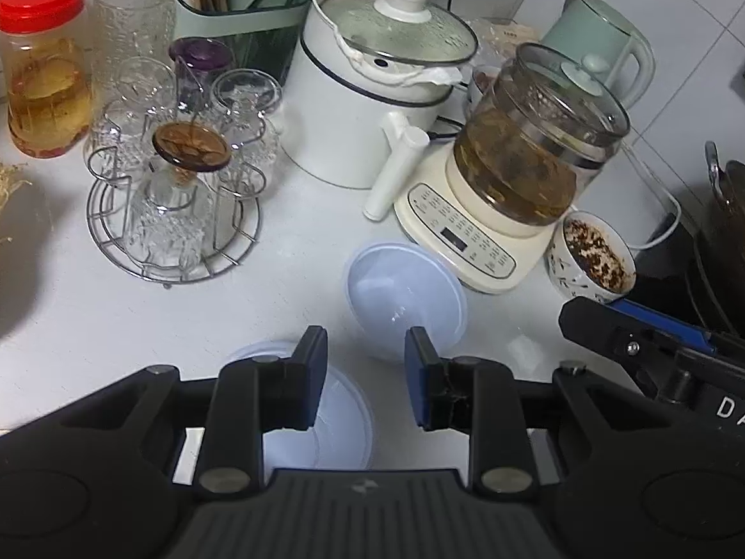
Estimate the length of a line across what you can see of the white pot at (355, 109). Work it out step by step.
Real size ≈ 15.4 cm
Edge pixels: (293, 59), (431, 124)
Apparent size = √((431 − 293)² + (124 − 59)²) = 153 px
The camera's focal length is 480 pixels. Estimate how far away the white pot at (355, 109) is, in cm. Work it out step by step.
Distance = focal length × real size ÷ apparent size = 480 × 15.4 ÷ 153 = 48.3 cm
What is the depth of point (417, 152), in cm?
42.2
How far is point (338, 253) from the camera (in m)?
0.478
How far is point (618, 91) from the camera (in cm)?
75.1
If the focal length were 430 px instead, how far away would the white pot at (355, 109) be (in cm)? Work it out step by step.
Distance = focal length × real size ÷ apparent size = 430 × 15.4 ÷ 153 = 43.3 cm
